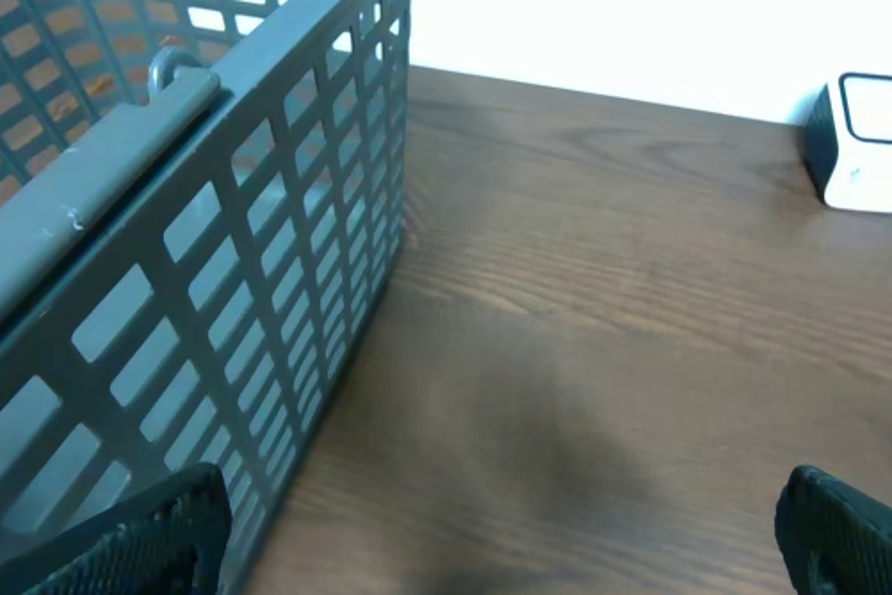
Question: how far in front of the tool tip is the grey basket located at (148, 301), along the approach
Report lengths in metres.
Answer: 0.067 m

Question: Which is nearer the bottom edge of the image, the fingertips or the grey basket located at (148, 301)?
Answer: the fingertips

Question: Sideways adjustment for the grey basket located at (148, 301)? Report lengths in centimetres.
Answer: left: 9.4 cm

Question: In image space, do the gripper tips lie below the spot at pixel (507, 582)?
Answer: no

